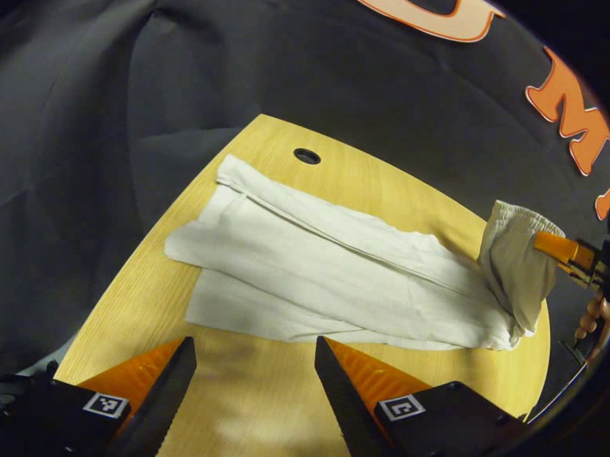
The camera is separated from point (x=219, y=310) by 192 millimetres.
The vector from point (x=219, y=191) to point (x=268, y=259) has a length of 114 millimetres.
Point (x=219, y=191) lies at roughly 284 millimetres from the camera.
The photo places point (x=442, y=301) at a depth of 292 millimetres.
